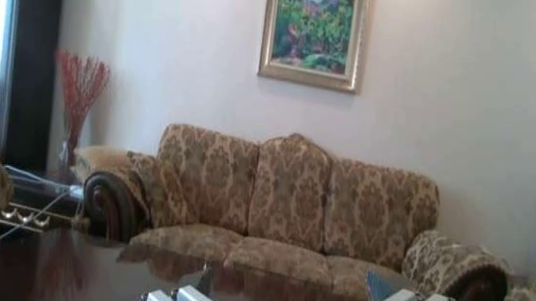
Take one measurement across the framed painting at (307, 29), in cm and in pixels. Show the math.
Actual size ≈ 77.5 cm
Opposite edges: (265, 25), (362, 36)
Apparent size = √((362 − 265)² + (36 − 25)²) = 98 px
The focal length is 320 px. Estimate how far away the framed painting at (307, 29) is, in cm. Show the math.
Depth = focal length × actual size / apparent size = 320 × 77.5 / 98 = 253.1 cm
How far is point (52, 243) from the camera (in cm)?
115.0
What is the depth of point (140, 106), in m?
2.687
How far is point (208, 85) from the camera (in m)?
2.628
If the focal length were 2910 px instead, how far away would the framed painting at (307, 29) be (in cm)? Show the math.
Depth = focal length × actual size / apparent size = 2910 × 77.5 / 98 = 2301.3 cm
